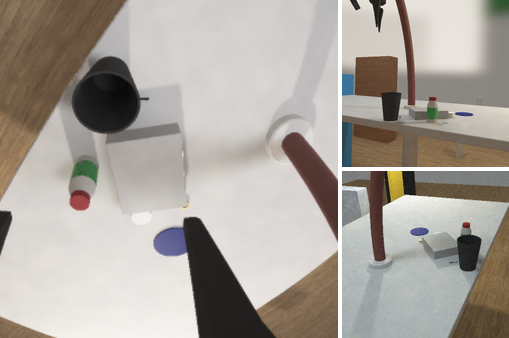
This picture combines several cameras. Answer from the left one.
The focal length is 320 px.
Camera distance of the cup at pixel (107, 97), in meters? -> 0.441 meters.
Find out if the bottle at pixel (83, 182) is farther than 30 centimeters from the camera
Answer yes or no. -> Yes.
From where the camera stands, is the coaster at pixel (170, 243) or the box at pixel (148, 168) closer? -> The box.
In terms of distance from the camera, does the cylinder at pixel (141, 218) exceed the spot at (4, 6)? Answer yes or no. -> No.
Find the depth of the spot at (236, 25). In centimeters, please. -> 42.2 centimeters.
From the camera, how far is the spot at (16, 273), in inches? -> 27.3 inches.
